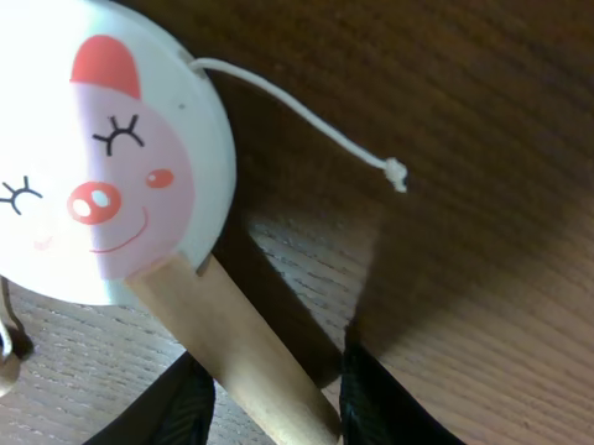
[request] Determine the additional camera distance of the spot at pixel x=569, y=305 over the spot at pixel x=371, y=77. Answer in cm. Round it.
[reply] 3
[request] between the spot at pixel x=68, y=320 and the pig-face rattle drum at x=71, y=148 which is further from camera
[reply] spot at pixel x=68, y=320
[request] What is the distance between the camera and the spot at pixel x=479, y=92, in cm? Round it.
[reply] 7
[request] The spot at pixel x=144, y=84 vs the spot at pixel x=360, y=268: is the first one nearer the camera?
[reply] Yes.
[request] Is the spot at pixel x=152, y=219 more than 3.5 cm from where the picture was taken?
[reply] Yes.
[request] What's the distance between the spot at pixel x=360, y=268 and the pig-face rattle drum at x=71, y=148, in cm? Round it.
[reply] 6
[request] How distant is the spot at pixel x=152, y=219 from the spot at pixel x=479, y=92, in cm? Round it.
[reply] 6
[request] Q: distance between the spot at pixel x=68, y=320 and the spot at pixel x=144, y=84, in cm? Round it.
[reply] 6
